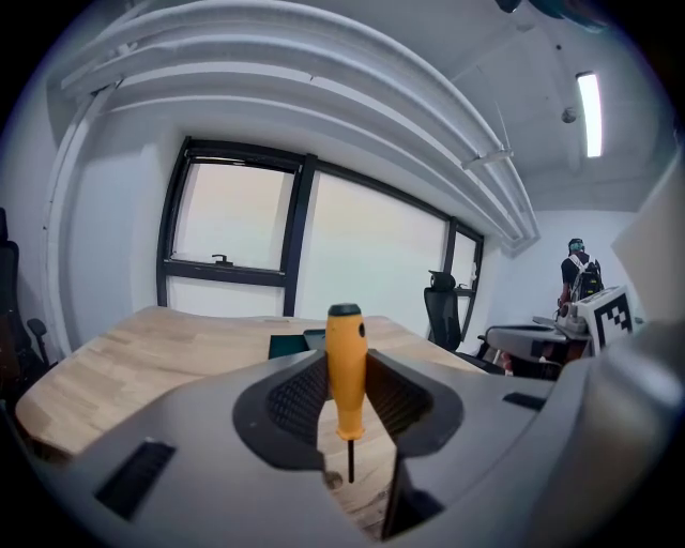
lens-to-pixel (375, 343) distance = 638 millimeters.
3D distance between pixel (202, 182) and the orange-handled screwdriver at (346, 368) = 1259 millimeters.
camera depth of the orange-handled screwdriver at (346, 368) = 100 millimeters.
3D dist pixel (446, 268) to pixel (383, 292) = 852 millimeters.
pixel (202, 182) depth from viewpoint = 748 millimeters.
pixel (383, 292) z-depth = 1385 millimeters.
